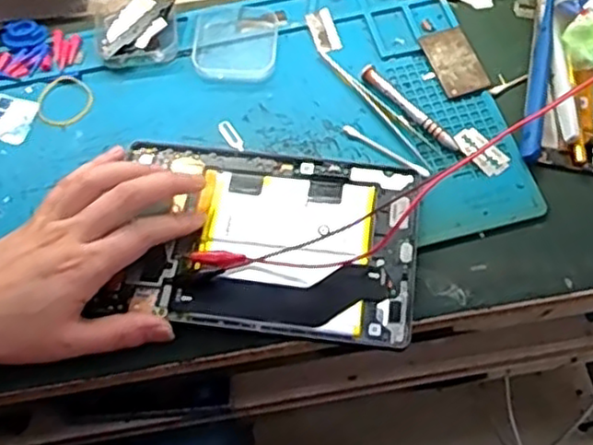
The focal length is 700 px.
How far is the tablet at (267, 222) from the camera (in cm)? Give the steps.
Edge pixels: (87, 305), (410, 339)
Physical size ~ 21.2 cm
Size in the image = sqrt((410 - 87)**2 + (339 - 305)**2) = 325 px
Depth = focal length * physical size / size in the image = 700 * 21.2 / 325 = 45.7 cm
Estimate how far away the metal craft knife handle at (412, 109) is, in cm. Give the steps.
Edge pixels: (363, 69), (457, 152)
Physical size ~ 9.2 cm
Size in the image = sqrt((457 - 363)**2 + (152 - 69)**2) = 125 px
Depth = focal length * physical size / size in the image = 700 * 9.2 / 125 = 51.5 cm
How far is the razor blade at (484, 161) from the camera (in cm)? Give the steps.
Edge pixels: (459, 131), (504, 171)
Physical size ~ 4.3 cm
Size in the image = sqrt((504 - 459)**2 + (171 - 131)**2) = 60 px
Depth = focal length * physical size / size in the image = 700 * 4.3 / 60 = 50.2 cm
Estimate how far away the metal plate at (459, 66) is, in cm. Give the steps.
Edge pixels: (438, 31), (472, 93)
Physical size ~ 5.5 cm
Size in the image = sqrt((472 - 438)**2 + (93 - 31)**2) = 71 px
Depth = focal length * physical size / size in the image = 700 * 5.5 / 71 = 54.2 cm
